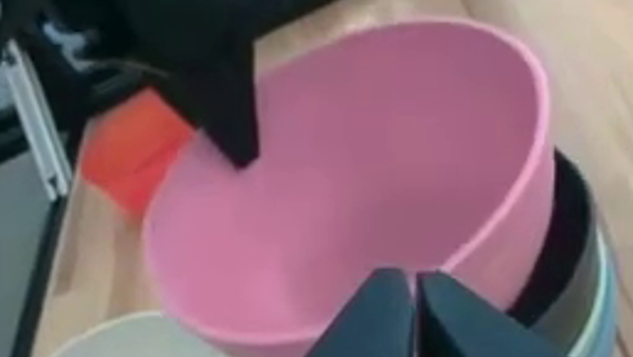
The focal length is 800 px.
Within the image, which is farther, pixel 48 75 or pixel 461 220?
pixel 48 75

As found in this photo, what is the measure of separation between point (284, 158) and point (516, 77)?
0.102m

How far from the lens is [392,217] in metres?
0.330

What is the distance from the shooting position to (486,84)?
11.60 inches

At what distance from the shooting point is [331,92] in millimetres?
327

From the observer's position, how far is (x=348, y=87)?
1.069 feet

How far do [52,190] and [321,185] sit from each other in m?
0.439

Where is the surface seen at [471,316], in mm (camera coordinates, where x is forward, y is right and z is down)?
(89, 17, 15)

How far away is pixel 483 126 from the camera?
301 mm

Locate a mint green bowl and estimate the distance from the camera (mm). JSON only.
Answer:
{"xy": [597, 318], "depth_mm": 276}

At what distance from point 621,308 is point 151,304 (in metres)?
0.307

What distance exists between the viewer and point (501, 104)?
29.1 centimetres

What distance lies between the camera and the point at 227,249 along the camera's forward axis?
308mm

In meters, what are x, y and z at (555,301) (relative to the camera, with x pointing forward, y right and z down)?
(0.254, 0.077, 0.039)

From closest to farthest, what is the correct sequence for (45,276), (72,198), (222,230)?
(222,230)
(45,276)
(72,198)

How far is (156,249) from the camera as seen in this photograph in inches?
10.81

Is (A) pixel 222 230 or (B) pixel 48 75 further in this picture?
(B) pixel 48 75

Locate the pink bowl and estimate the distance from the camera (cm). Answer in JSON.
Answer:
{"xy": [358, 208], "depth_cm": 33.4}

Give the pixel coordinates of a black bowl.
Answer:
(560,249)
